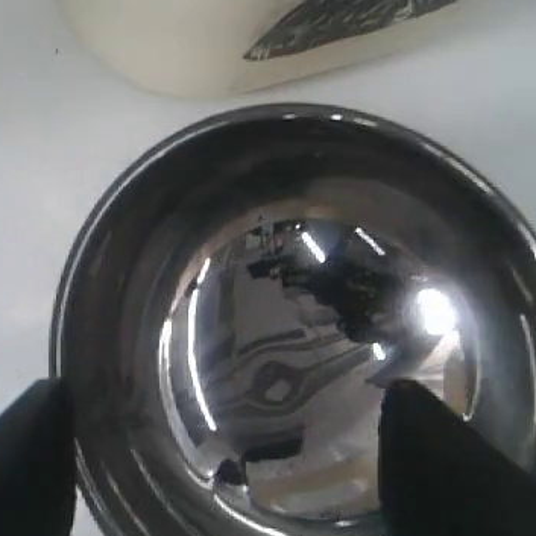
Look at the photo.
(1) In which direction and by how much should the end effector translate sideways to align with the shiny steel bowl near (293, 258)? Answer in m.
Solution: 0.016 meters to the right
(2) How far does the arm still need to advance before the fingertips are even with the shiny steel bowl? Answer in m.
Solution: 0.065 meters
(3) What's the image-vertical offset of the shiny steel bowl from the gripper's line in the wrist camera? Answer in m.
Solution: 0.003 meters up
